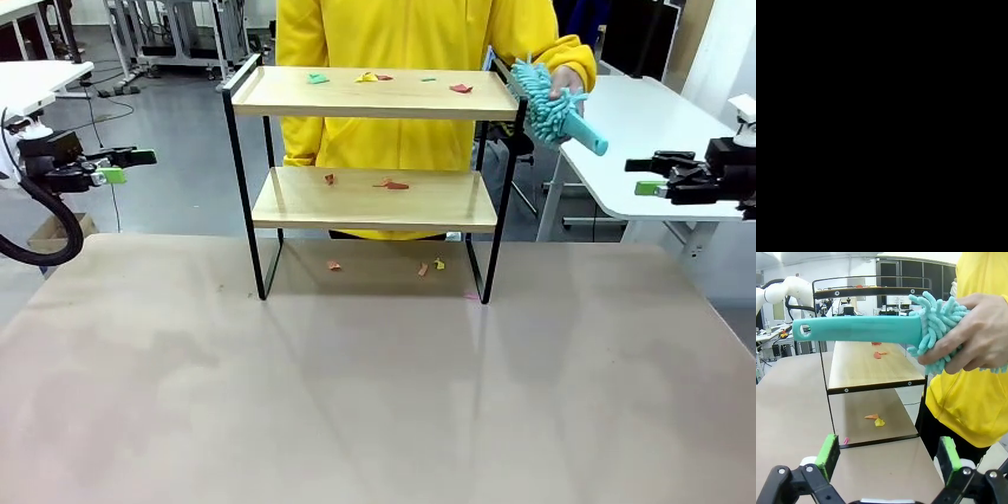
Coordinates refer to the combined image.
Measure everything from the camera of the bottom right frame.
- depth of the spot at pixel x=850, y=394
(1) 668 mm
(2) 1150 mm
- 1
- When you look at this picture and think about how far things are from the camera, which would you say is nearer, the spot at pixel x=775, y=431 or the spot at pixel x=972, y=412?
(1) the spot at pixel x=775, y=431
(2) the spot at pixel x=972, y=412
- 2
- Okay, the spot at pixel x=999, y=435 versus the spot at pixel x=912, y=482: which one's closer to the camera?
(1) the spot at pixel x=912, y=482
(2) the spot at pixel x=999, y=435
- 1
